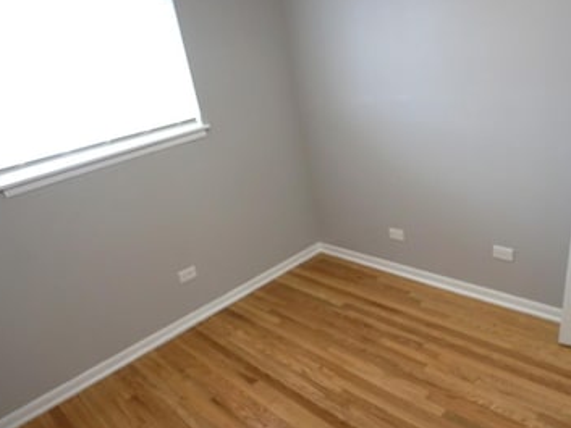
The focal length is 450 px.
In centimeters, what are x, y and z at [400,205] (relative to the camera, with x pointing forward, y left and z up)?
(301, -80, 5)

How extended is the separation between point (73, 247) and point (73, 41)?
1.07m

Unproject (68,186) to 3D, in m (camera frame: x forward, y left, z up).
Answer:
(2.51, 1.10, 0.12)

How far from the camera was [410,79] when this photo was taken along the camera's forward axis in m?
2.65

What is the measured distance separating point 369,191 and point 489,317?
1195mm

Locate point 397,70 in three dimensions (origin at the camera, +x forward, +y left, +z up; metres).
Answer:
(2.70, -0.68, 0.84)

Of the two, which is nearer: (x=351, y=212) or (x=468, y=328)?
(x=468, y=328)

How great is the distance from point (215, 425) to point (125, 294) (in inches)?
40.1

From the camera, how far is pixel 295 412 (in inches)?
83.6

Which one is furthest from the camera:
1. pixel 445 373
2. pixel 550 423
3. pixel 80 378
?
pixel 80 378

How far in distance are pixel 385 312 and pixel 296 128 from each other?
1.55m

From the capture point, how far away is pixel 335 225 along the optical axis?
3584mm

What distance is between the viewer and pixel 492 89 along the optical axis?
229cm

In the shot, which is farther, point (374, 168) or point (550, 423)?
point (374, 168)

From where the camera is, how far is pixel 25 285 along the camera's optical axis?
2.43m

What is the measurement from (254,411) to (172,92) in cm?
192

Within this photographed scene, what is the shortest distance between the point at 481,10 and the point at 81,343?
2778mm

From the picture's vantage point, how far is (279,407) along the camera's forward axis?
218 cm

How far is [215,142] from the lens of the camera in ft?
9.96

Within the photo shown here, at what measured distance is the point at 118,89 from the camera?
8.93 ft

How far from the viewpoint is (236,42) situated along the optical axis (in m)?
3.04

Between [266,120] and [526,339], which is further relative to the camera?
[266,120]

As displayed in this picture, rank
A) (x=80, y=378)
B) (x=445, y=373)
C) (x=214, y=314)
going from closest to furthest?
(x=445, y=373) → (x=80, y=378) → (x=214, y=314)
